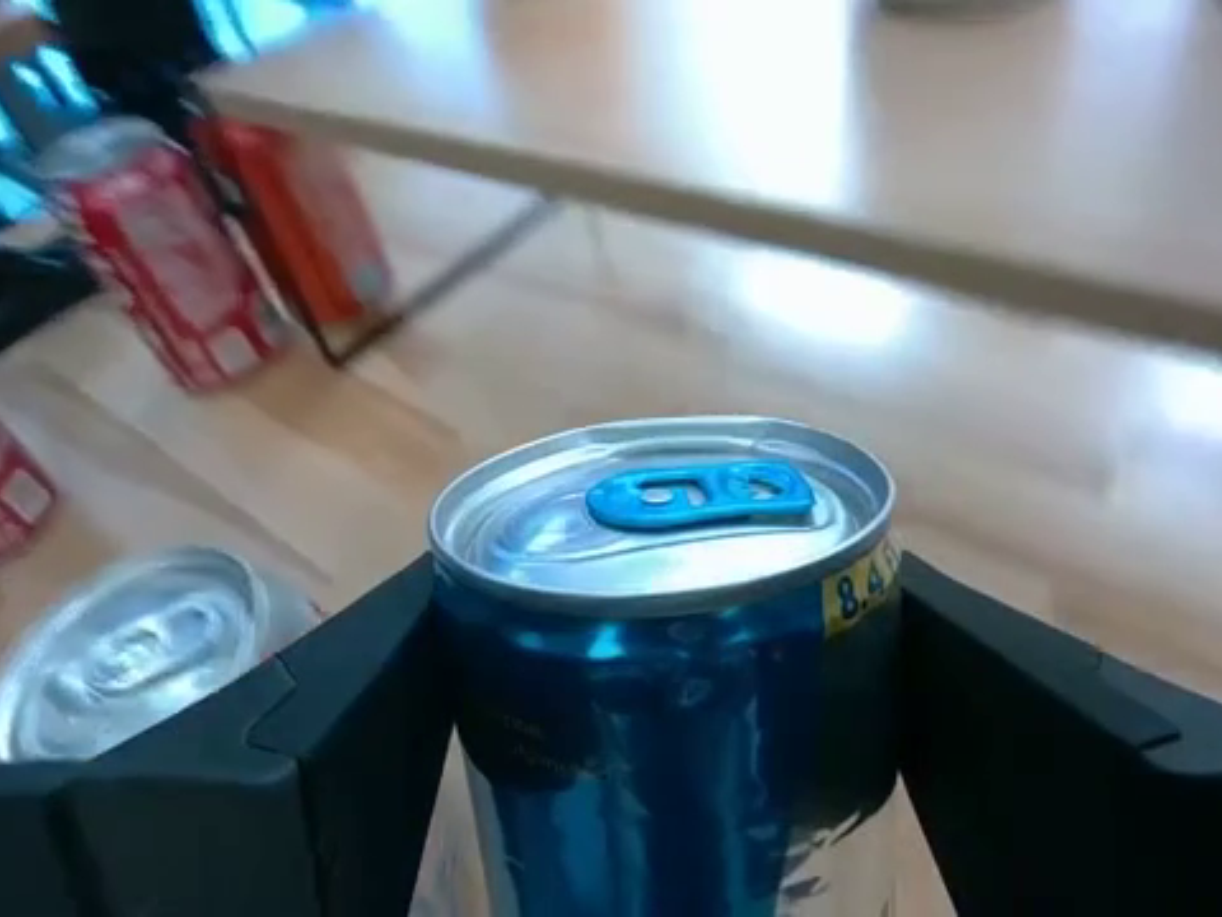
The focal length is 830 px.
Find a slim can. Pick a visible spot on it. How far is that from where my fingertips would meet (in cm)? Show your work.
Where the fingertips would meet: pixel (686, 602), depth ≈ 10.9 cm
Slim can: pixel (693, 686), depth ≈ 7.4 cm
Ahead = object depth - fingertip depth = 7.4 - 10.9 = -3.5 cm
Right of the fingertips ≈ -0.3 cm
Down from the fingertips ≈ 0.2 cm
Total distance = sqrt(ahead^2 + right^2 + down^2) = sqrt((-3.5)^2 + (-0.3)^2 + 0.2^2) = 3.5 cm
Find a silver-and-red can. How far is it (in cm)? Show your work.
Pixel: (133, 205)
Opposite edges: (107, 287), (218, 214)
Span in pixels = sqrt((218 - 107)^2 + (287 - 214)^2) = 133 px
True span ≈ 6.0 cm
Distance = focal length * true span / span in pixels = 830 * 6.0 / 133 = 37.4 cm
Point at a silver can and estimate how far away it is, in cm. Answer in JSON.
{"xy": [166, 625], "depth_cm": 16.5}
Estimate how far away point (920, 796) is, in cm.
9.1
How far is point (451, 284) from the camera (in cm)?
46.9
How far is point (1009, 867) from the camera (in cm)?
7.5
